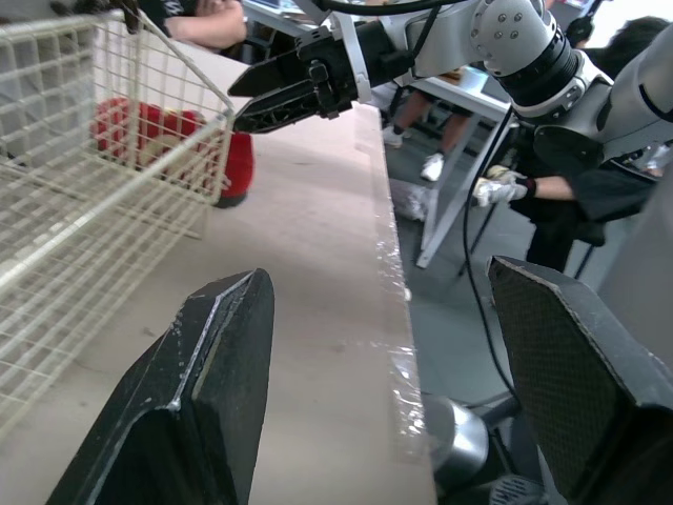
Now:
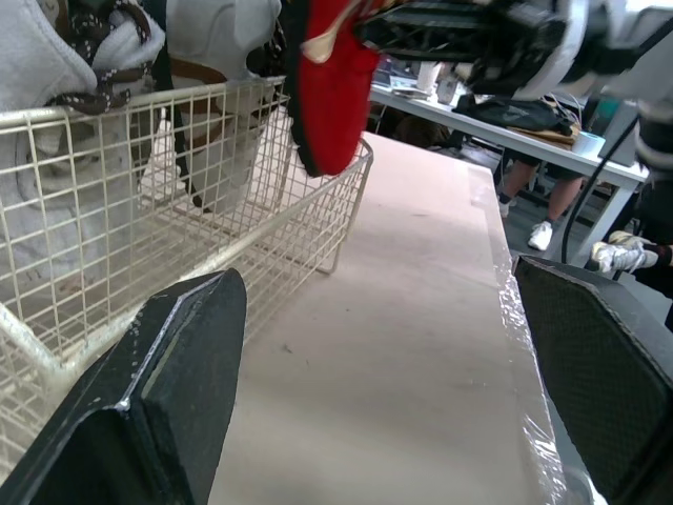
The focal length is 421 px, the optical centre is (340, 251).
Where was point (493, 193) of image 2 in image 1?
[380, 134]
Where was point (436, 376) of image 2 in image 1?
[310, 340]
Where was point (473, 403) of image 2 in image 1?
[345, 364]
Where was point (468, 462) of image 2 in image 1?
[336, 425]
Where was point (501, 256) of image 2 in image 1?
[382, 204]
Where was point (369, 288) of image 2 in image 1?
[243, 251]
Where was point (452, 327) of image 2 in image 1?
[329, 286]
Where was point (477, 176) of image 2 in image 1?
[364, 116]
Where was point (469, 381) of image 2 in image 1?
[342, 341]
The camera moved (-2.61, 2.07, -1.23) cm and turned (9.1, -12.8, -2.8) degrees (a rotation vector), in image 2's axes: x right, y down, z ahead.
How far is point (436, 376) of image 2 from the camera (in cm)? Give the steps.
Same point in image 1: (310, 340)
Lens distortion: small
With the camera's turn undone = (310, 340) rotated by (-9.1, 12.8, 2.8) degrees = (399, 415)
Parallax in y = 415 - 376 = 39 px
Pixels from centre = 415 - 251 = 164 px
Depth = (focal length * move down - pixels from centre * move ahead) / parallax = (421 * 2.07 - 164 * (-1.23)) / 39 = (871.47 - (-201.72)) / 39 = 1073.19 / 39 = 27.5 cm
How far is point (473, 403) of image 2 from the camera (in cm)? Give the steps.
Same point in image 1: (345, 364)
Lens distortion: small
With the camera's turn undone = (345, 364) rotated by (-9.1, 12.8, 2.8) degrees = (436, 447)
Parallax in y = 447 - 403 = 44 px
Pixels from centre = 447 - 251 = 196 px
Depth = (focal length * move down - pixels from centre * move ahead) / parallax = (421 * 2.07 - 196 * (-1.23)) / 44 = (871.47 - (-241.08)) / 44 = 1112.55 / 44 = 25.3 cm
